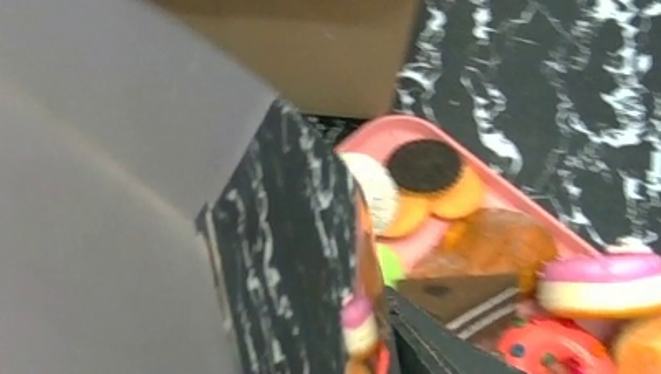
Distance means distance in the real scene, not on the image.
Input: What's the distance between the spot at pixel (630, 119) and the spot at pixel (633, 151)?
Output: 2.6 cm.
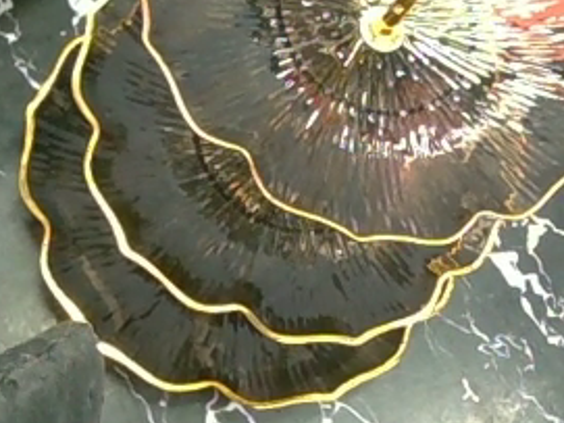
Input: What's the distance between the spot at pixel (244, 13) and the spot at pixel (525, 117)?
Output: 10.0 cm.
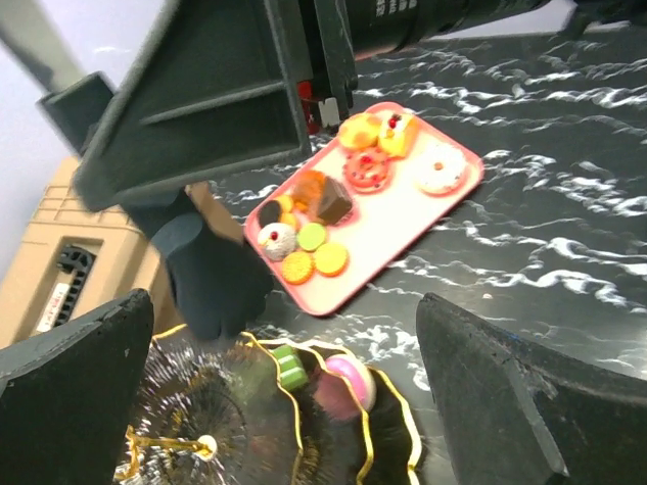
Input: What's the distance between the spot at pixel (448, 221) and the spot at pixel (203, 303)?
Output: 46.0 cm.
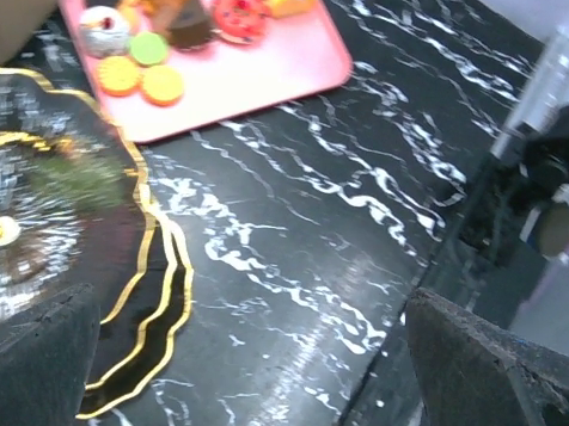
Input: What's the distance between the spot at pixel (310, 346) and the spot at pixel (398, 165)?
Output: 24.9 cm.
